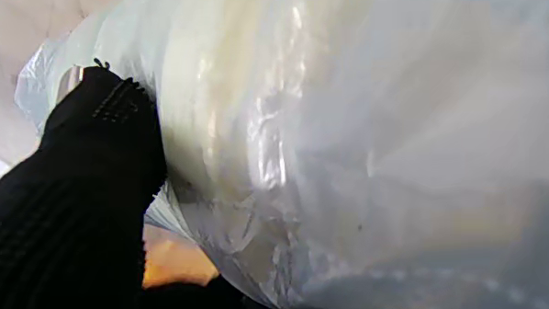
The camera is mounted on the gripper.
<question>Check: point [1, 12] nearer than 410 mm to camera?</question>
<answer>yes</answer>
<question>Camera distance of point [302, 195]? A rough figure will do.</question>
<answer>~76 mm</answer>
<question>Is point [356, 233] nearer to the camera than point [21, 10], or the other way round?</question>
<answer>point [356, 233]</answer>
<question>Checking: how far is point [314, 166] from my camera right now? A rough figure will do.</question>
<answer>~74 mm</answer>
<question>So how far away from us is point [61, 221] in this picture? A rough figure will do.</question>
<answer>~72 mm</answer>
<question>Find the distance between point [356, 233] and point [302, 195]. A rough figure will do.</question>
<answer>~10 mm</answer>
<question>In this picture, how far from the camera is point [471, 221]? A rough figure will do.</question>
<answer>~61 mm</answer>
